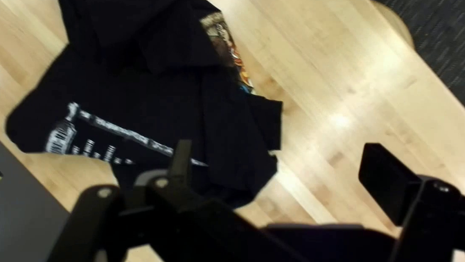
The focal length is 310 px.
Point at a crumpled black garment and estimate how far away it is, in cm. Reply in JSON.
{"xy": [152, 81], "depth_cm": 45.5}
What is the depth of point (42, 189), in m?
1.518
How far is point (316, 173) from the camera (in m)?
0.506
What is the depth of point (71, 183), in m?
0.530
